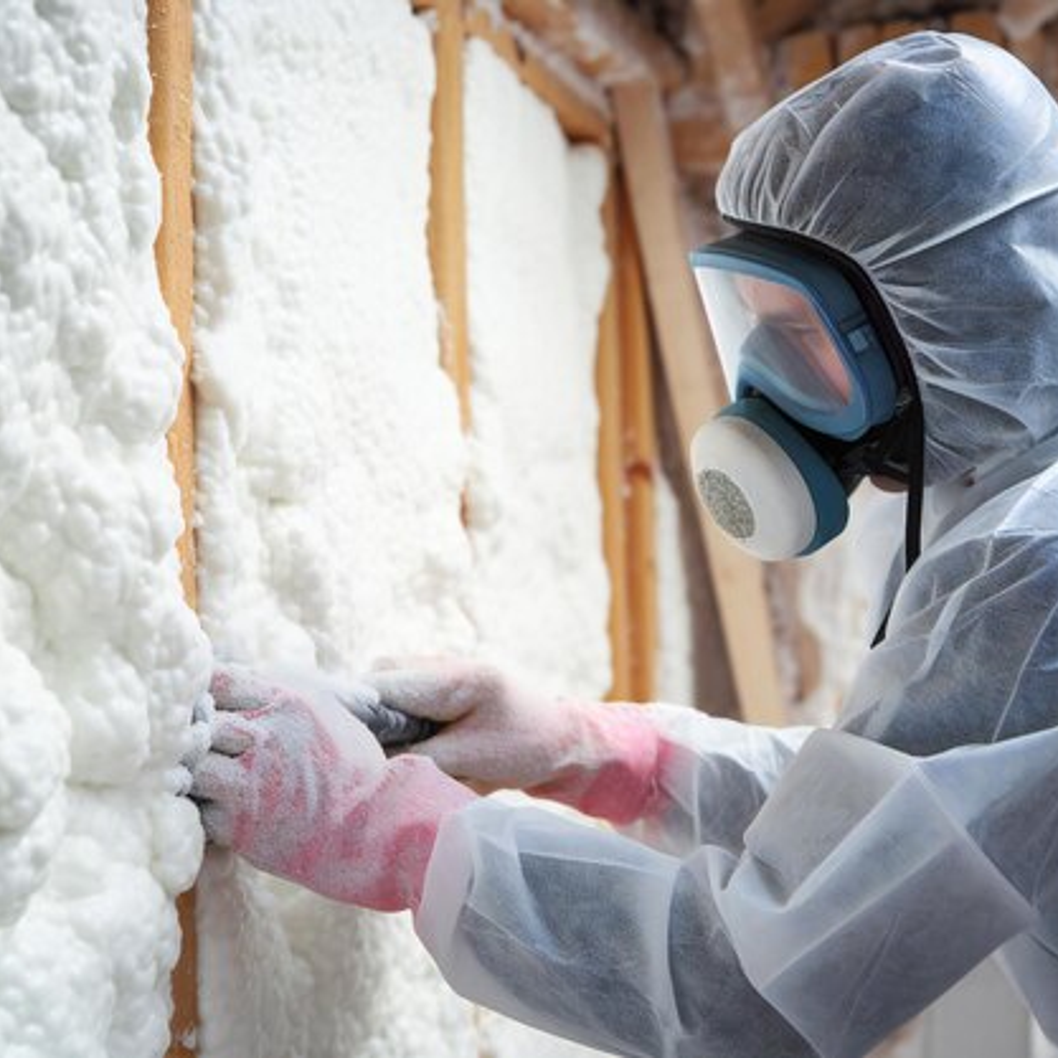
The range from the camera to the pink stained glove at column 531, row 739 is 1.7 m.
The glove cuff at column 414, row 825 has a depth from the camera of 1.5 m.
Of pixel column 442, row 272 and the mask lens at column 777, row 338, the camera is closer to the mask lens at column 777, row 338.
